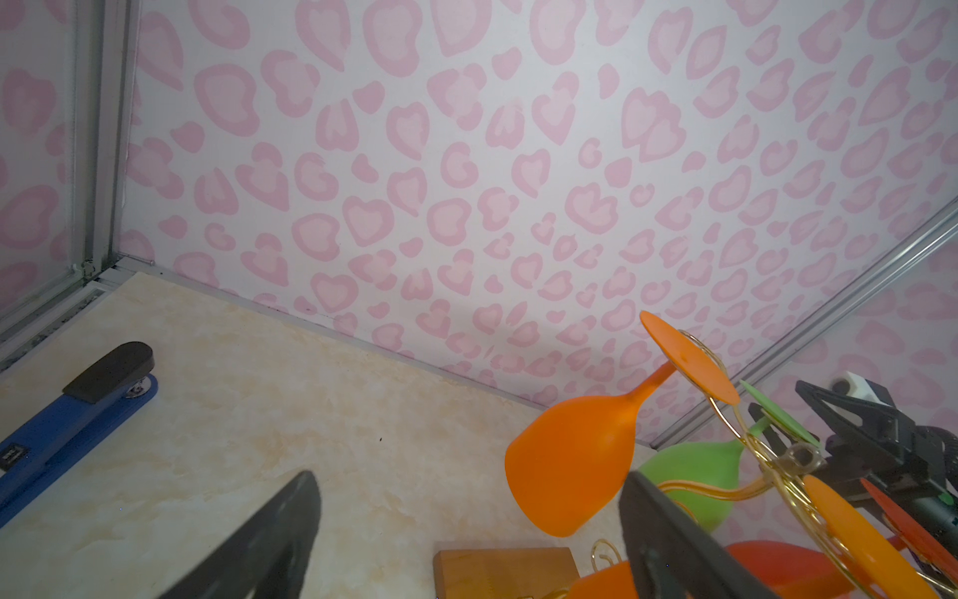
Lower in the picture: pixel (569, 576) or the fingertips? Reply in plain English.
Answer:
Pixel (569, 576) is lower in the picture.
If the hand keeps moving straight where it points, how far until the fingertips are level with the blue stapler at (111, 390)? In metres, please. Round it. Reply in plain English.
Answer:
The forward offset of the blue stapler at (111, 390) from the gripper's fingertips along the gripper's pointing direction is 0.17 metres.
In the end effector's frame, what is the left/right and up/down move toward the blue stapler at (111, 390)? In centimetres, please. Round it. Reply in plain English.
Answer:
The sideways and vertical offset from the gripper's axis to the blue stapler at (111, 390) is 31 centimetres to the left and 11 centimetres down.
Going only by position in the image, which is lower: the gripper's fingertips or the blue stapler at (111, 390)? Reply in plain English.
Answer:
The gripper's fingertips are lower in the image.
